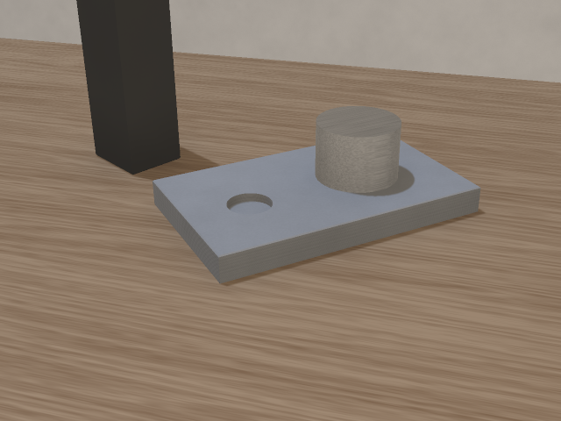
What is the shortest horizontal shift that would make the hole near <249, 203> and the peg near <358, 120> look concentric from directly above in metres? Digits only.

0.056

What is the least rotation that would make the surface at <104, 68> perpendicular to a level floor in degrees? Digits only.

0

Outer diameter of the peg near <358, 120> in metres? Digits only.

0.038

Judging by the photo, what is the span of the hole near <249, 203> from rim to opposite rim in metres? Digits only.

0.020

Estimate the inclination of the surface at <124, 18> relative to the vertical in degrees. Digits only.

0

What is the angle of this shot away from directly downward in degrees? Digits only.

62

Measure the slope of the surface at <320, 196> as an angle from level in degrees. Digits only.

0

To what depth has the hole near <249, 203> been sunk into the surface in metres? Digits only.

0.004

